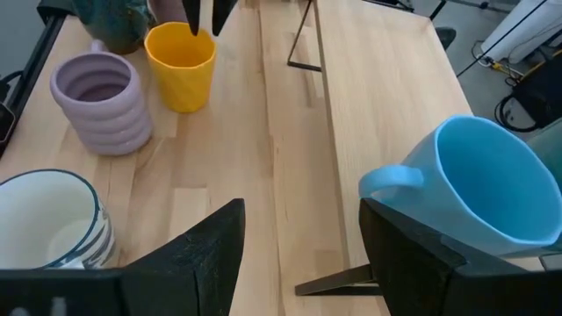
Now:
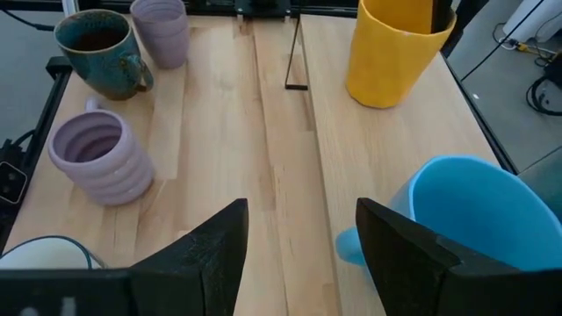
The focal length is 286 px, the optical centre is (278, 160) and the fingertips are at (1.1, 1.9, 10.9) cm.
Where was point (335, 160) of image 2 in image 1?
[346, 126]
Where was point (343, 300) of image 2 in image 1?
[350, 249]
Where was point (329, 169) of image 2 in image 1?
[340, 134]
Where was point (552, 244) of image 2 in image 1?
[553, 209]
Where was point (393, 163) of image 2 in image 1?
[398, 133]
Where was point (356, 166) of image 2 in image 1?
[365, 134]
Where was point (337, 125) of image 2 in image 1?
[348, 94]
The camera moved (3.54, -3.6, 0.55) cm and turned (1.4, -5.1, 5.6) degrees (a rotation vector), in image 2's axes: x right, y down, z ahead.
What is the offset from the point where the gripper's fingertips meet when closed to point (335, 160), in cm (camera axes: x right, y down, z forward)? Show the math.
Match in image 1: (346, 126)
Lens distortion: small
Corrected for the turn = (346, 126) rotated by (-1.4, 5.1, -5.6) degrees = (370, 124)
Disparity in y = 124 - 160 = -36 px
Pixels from centre = 124 - 160 = -36 px
Depth = (focal length * move down - pixels from centre * move ahead) / disparity = (286 * (-3.6) - (-36) * 0.55) / (-36) = (-1029.6 - (-19.8)) / (-36) = -1009.8 / (-36) = 28.0 cm
Right of the camera = (x - centre x) * depth / focal length = (335 - 278) * 28.0 / 286 = 5.6 cm
Down from the camera = (y - centre y) * depth / focal length = (160 - 160) * 28.0 / 286 = 0.0 cm
From the fingertips = (right, down, depth) - fingertips = (5.6, 0.0, 28.0) - (1.1, 1.9, 10.9) = (4.5, -1.9, 17.1) cm
Would the fingertips close on that exact spot? no
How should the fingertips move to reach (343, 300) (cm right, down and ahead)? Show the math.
Match in image 1: (350, 249)
Lens distortion: small
Corrected for the turn = (350, 249) rotated by (-1.4, 5.1, -5.6) degrees = (388, 250)
Disparity in y = 250 - 300 = -50 px
Pixels from centre = 250 - 160 = 90 px
Depth = (focal length * move down - pixels from centre * move ahead) / disparity = (286 * (-3.6) - 90 * 0.55) / (-50) = (-1029.6 - 49.5) / (-50) = -1079.1 / (-50) = 21.6 cm
Right of the camera ~ 5.0 cm
Down from the camera ~ 10.7 cm
From the fingertips = (right, down, depth) - fingertips = (5.0, 10.7, 21.6) - (1.1, 1.9, 10.9) = (3.9, 8.8, 10.7) cm
Would the fingertips close on that exact spot? no
